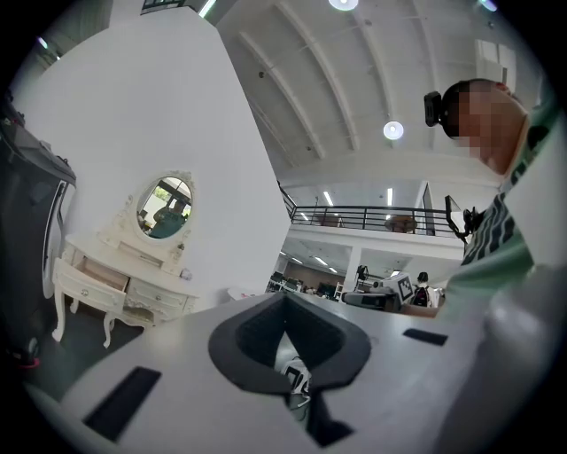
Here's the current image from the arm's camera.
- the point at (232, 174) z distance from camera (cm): 143
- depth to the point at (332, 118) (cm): 389
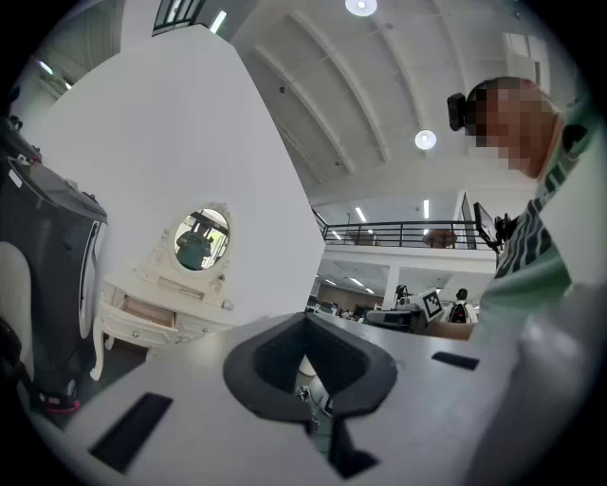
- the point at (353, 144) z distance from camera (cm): 448
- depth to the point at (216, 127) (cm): 110
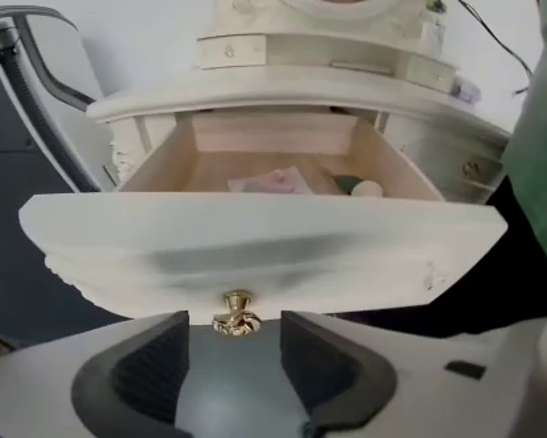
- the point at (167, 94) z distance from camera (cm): 22
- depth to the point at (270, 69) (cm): 40
